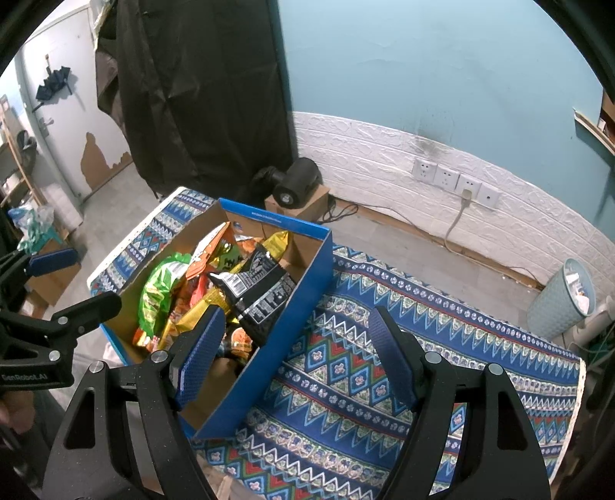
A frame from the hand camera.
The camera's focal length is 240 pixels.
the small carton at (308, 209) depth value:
92.7 cm.
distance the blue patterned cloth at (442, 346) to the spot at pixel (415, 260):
59.8 cm.
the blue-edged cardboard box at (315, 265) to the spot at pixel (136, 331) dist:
29.6 cm.
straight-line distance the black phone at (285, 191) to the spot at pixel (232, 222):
No black phone in this image.
